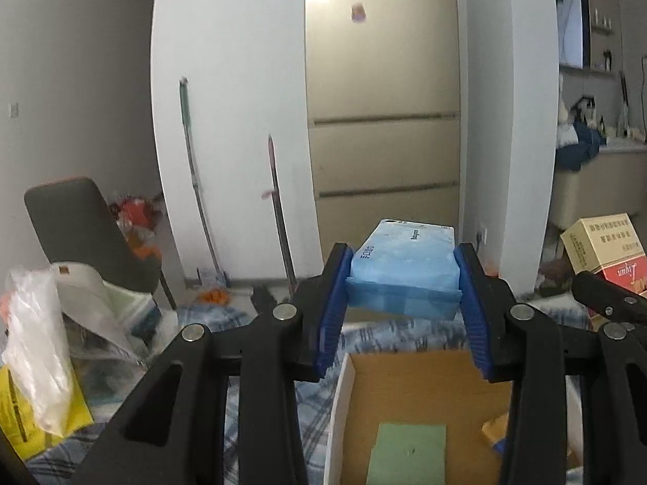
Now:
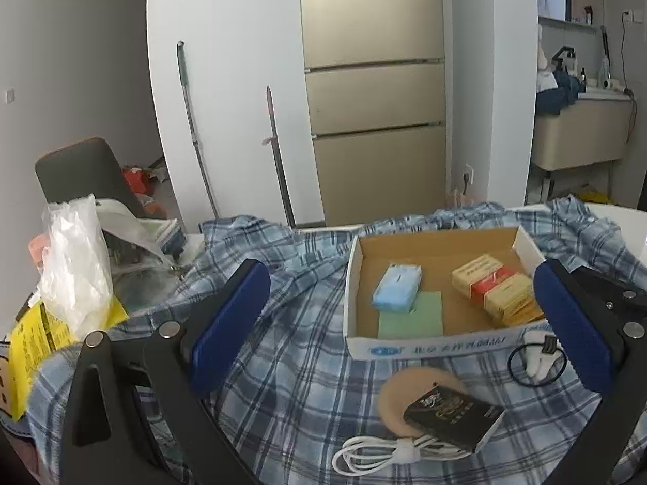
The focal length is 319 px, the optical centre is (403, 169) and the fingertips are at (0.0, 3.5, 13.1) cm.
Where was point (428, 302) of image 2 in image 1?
[429, 438]
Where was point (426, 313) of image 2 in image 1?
[427, 458]
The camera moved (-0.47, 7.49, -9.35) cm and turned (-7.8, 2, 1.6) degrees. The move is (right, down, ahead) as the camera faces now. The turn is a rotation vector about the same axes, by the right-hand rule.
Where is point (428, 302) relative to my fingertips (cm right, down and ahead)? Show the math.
In image 1: (429, 438)
Lens distortion: too large to triangulate
Estimated depth: about 35.4 cm
Right of the camera: about 2.9 cm
Down from the camera: about 15.9 cm
Offset = (right, down, depth) - fingertips = (2.9, 15.9, 35.4) - (0.0, 3.5, 13.1) = (2.9, 12.4, 22.3) cm
If I closed now, would that point be between the fingertips? no
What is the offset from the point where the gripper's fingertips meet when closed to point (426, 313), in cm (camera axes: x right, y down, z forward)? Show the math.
In image 1: (427, 458)
Lens distortion: too large to triangulate
Estimated depth: about 33.6 cm
Right of the camera: about 2.6 cm
Down from the camera: about 16.5 cm
Offset = (right, down, depth) - fingertips = (2.6, 16.5, 33.6) - (0.0, 3.5, 13.1) = (2.6, 13.0, 20.5) cm
If I closed now, would that point be between the fingertips? no
